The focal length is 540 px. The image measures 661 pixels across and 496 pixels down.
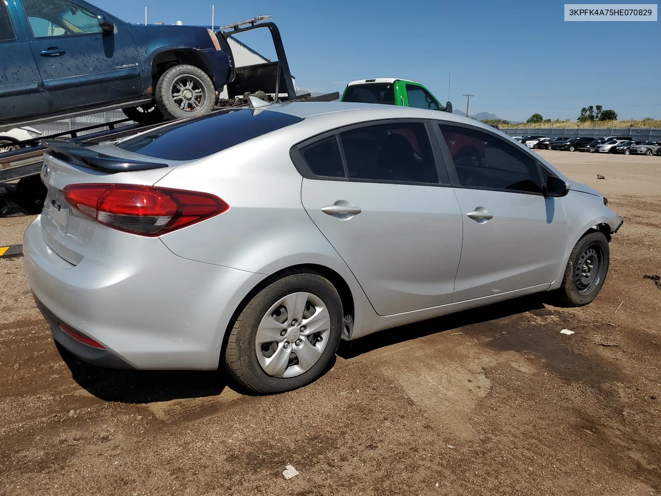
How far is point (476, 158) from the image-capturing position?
3.92m

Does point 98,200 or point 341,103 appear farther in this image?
point 341,103

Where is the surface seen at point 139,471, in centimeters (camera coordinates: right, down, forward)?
(-83, 97, 234)

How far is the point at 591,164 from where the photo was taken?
27.5m

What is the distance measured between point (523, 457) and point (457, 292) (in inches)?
50.8

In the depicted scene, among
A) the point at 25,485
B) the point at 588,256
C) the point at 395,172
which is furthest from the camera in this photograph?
the point at 588,256

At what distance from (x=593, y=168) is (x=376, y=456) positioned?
2474 cm

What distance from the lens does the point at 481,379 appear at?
133 inches

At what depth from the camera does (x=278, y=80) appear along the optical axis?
29.2ft

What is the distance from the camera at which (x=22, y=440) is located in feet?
8.29

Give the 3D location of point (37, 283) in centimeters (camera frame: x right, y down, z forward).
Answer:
(-153, 18, 282)

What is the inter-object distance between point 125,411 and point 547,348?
9.37 ft

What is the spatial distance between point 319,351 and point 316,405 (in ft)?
0.96

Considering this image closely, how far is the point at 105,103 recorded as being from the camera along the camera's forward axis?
7008 millimetres

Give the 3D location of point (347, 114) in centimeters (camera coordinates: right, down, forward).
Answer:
(10, -81, 327)

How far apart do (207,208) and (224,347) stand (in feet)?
2.39

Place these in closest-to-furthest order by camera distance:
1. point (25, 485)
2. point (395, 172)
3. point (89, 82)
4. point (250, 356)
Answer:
point (25, 485), point (250, 356), point (395, 172), point (89, 82)

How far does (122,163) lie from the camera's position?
252 cm

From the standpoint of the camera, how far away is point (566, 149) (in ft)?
180

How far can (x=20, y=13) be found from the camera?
6203mm

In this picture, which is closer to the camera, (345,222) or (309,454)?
(309,454)

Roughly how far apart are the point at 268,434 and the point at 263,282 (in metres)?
0.75

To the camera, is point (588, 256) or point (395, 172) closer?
point (395, 172)
